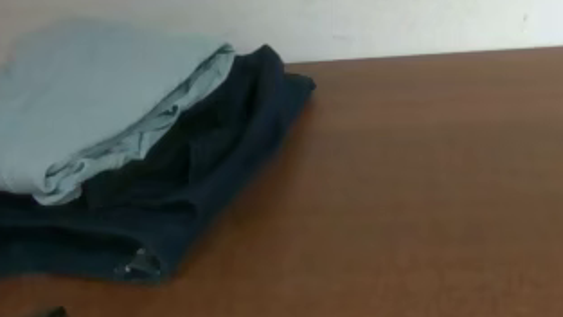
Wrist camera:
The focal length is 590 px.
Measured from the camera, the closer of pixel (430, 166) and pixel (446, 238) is pixel (446, 238).
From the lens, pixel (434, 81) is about 546 millimetres away.
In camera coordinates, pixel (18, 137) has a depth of 425 millimetres.
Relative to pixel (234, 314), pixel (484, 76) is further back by 200 millimetres.
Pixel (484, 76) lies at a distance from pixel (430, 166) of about 162 millimetres.
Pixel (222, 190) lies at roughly 393 millimetres from the camera.
